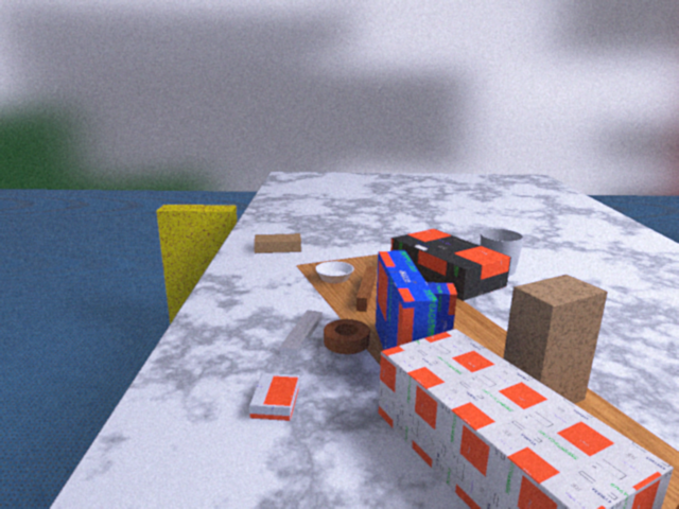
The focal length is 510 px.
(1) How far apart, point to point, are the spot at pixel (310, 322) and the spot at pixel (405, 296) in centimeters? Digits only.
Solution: 20.1
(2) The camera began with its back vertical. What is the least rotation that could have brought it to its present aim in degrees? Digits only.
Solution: 20
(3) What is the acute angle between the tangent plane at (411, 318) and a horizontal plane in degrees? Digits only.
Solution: 90
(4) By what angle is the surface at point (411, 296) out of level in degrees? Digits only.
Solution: 2
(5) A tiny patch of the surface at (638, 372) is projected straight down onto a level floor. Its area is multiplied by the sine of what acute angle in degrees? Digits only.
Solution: 90
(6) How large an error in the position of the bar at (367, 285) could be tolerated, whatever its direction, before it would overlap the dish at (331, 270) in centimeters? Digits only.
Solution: 2.1
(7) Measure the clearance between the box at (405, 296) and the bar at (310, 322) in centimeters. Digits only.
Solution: 7.9
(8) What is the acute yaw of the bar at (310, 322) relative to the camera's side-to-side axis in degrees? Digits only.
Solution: 75
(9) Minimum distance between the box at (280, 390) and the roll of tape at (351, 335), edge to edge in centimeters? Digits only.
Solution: 8.6
